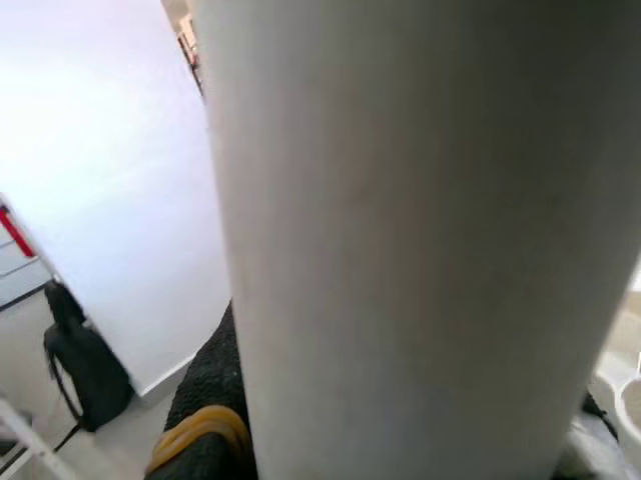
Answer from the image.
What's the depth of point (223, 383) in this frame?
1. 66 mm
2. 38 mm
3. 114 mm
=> 1
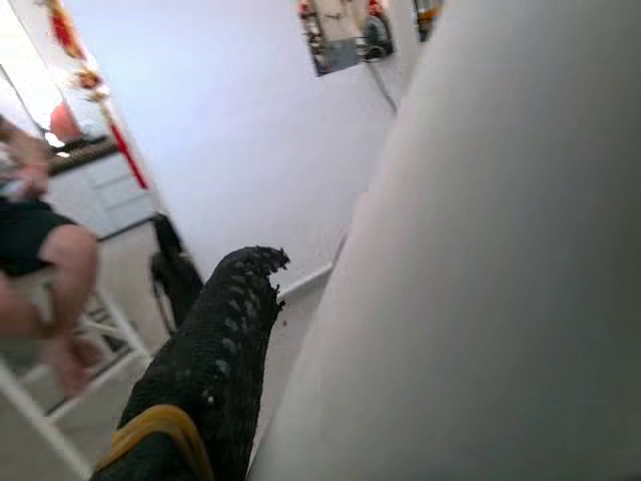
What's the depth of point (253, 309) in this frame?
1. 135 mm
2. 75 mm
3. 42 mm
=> 2
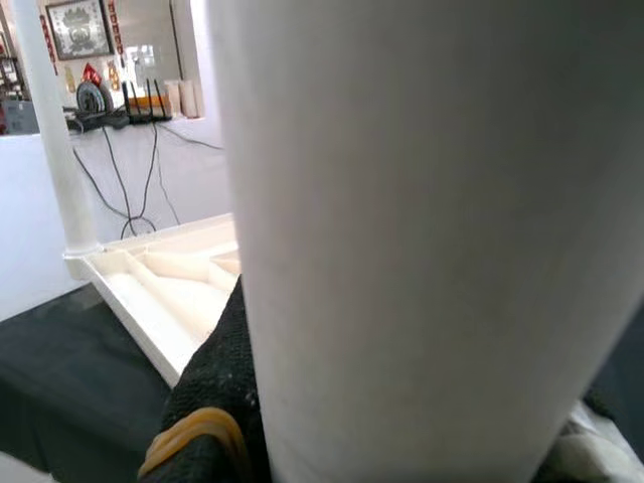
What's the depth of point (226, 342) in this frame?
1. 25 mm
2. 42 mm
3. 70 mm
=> 3
